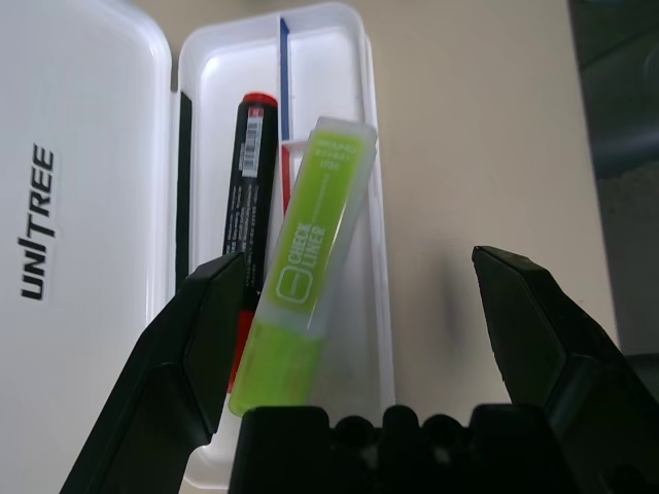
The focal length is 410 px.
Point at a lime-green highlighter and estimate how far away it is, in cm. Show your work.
Position in the image: (280, 360)
Opposite edges: (273, 261), (339, 281)
Apparent size = √((339 − 273)² + (281 − 261)²) = 69 px
Real size ≈ 2.5 cm
Depth = focal length × real size / apparent size = 410 × 2.5 / 69 = 14.9 cm
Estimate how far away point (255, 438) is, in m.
0.064
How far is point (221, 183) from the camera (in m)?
0.184
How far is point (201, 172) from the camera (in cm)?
18.7
